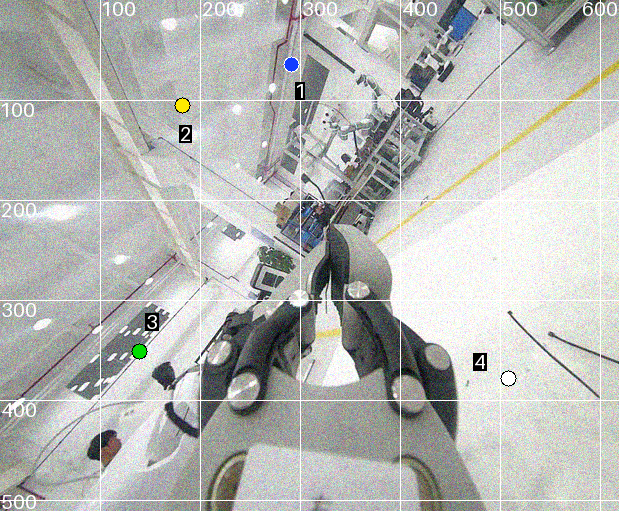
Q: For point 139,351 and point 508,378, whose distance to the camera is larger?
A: point 139,351
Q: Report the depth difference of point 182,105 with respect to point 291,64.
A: around -1.47 m
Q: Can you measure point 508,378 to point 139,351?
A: around 7.89 m
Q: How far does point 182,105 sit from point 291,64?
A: around 3.16 m
